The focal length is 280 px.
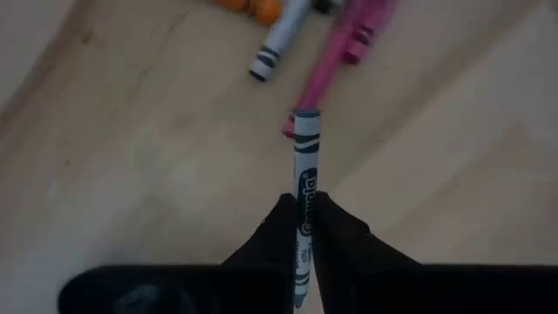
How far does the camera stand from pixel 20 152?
0.129m

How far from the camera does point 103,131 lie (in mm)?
129

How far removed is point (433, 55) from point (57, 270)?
8.90 inches

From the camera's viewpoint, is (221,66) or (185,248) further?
(185,248)

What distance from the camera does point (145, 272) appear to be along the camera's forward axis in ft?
0.111

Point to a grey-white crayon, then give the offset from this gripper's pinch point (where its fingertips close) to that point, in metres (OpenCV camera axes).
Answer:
(305, 166), offset (-0.001, -0.017, -0.010)

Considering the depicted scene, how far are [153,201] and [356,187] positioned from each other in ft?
0.351

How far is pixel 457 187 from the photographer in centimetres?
15.9

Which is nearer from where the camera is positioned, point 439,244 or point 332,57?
point 332,57

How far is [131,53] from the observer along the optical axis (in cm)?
11.8

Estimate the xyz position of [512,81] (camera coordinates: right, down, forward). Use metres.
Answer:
(0.114, -0.039, 0.138)

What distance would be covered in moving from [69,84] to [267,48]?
8.6cm

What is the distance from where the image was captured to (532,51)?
0.133 metres

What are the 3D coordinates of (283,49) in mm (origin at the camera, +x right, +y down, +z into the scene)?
(1, -46, 119)

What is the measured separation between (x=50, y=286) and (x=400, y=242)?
0.207 m

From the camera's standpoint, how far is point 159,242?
0.155m

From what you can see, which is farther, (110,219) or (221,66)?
(110,219)

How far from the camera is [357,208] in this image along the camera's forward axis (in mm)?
159
